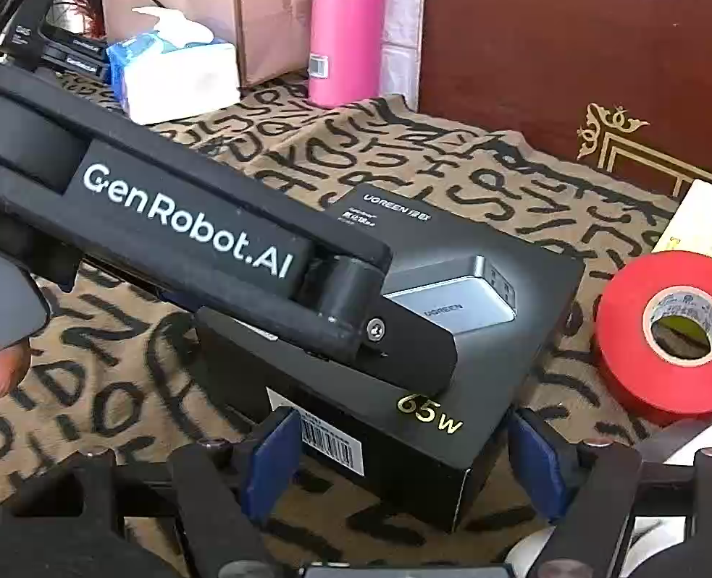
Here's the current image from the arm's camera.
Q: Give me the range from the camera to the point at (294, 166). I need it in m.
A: I'd estimate 0.345 meters.
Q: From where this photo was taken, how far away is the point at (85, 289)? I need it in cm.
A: The camera is 26.5 centimeters from the point at (85, 289).
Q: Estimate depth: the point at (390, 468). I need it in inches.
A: The depth is 5.6 inches.
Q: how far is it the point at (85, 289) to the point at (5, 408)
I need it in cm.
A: About 8.7 centimeters, straight-line.
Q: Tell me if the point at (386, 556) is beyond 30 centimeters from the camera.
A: Nope
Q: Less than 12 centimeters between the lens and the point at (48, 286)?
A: Nope
